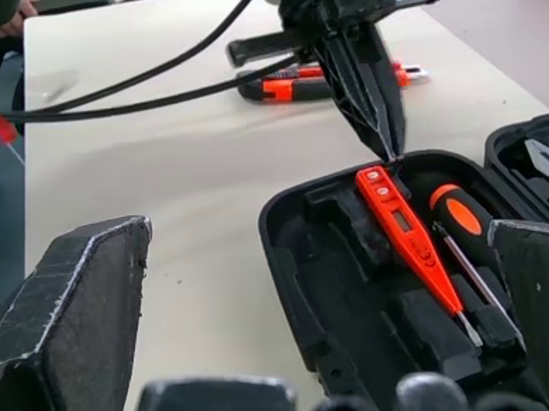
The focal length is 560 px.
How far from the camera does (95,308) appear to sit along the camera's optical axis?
7.2cm

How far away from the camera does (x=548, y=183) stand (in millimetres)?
316

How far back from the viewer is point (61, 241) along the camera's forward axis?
0.254 ft

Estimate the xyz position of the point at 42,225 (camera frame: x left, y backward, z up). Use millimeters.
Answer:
(148, -355, -13)

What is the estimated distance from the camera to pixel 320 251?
311 millimetres

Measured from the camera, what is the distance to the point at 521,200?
12.11 inches

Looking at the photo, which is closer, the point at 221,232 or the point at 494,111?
the point at 221,232

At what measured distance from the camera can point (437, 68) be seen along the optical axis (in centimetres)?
47.4

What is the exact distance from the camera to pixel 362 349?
0.259 m

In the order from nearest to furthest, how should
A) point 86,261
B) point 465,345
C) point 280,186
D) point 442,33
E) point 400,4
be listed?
point 86,261
point 465,345
point 400,4
point 280,186
point 442,33

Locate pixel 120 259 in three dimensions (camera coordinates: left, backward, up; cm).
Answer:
(2.4, -8.6, -0.8)

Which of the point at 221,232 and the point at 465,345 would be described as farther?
the point at 221,232

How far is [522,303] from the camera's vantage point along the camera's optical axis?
0.092 metres

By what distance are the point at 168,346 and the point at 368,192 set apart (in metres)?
0.136

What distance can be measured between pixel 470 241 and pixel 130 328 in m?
0.236

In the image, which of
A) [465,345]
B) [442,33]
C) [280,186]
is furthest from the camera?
[442,33]

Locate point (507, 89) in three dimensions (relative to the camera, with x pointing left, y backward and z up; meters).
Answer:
(-0.186, -0.442, 0.093)

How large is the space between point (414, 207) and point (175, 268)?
0.143 meters

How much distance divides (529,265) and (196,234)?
0.267 m

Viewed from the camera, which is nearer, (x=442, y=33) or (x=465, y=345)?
(x=465, y=345)

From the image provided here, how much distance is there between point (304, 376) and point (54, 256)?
0.208 m

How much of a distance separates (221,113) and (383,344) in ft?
0.800

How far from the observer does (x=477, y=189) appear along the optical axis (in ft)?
1.053
